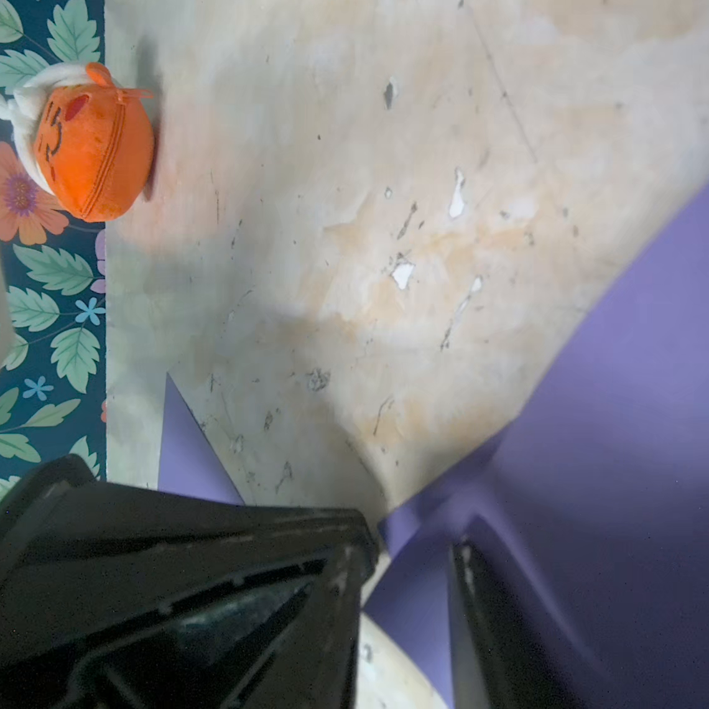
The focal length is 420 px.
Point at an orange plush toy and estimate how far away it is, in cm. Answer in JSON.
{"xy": [81, 124], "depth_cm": 23.4}
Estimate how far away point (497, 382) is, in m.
0.084
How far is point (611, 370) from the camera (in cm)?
6.7
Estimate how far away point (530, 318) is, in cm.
7.9
